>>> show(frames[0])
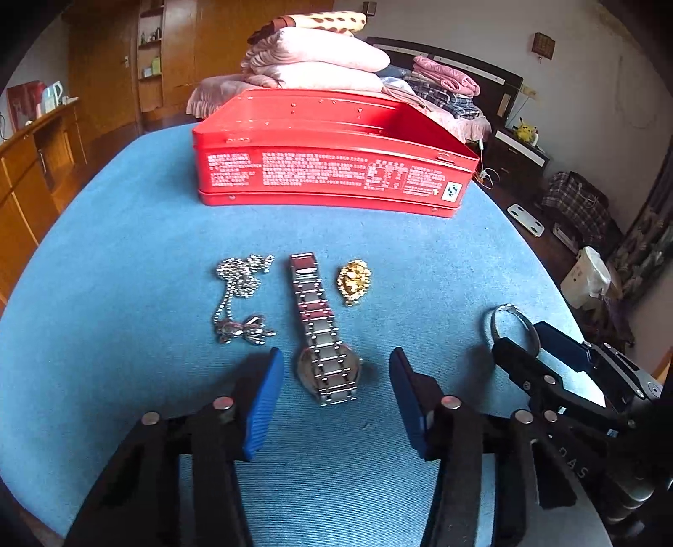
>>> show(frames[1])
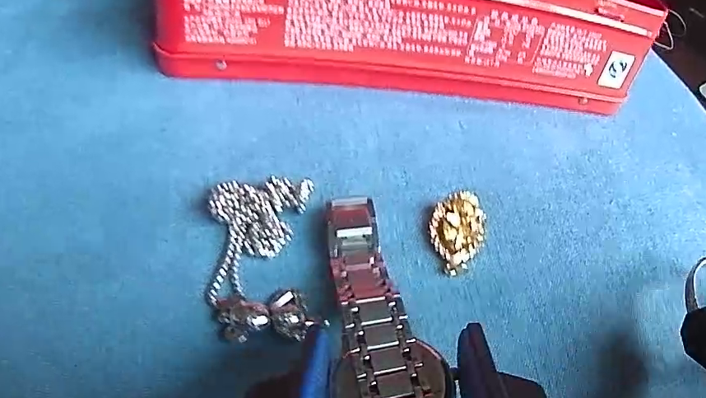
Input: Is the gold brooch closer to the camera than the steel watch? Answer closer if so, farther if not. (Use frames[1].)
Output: Farther
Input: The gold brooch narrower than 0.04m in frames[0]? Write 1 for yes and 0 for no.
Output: 1
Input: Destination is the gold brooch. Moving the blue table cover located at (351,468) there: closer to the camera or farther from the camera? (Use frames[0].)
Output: Farther
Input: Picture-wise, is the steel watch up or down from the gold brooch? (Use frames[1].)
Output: Down
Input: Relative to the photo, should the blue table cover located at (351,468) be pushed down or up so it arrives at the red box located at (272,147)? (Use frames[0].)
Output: Up
